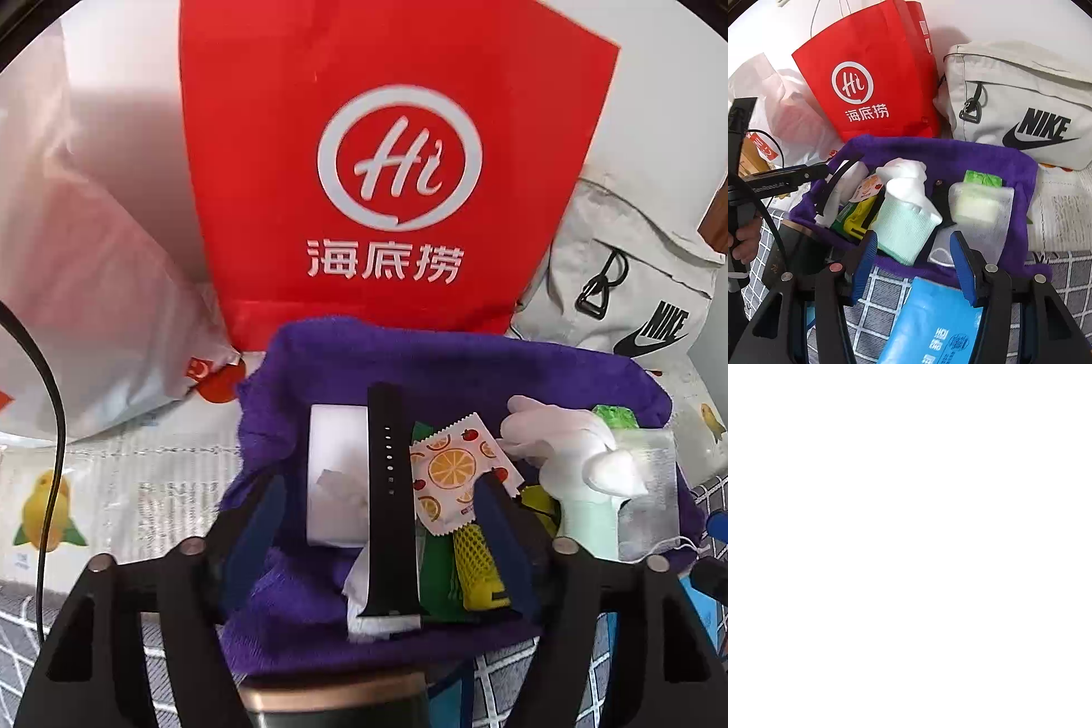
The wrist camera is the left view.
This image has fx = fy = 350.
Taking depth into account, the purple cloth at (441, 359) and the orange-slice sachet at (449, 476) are 3.7 inches apart.
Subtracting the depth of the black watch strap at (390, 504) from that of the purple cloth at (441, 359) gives 4.0 inches.
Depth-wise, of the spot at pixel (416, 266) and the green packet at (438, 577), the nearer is the green packet at (438, 577).
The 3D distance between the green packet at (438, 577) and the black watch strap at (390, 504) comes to 2.4 inches.
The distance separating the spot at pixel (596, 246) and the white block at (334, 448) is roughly 10.2 inches.
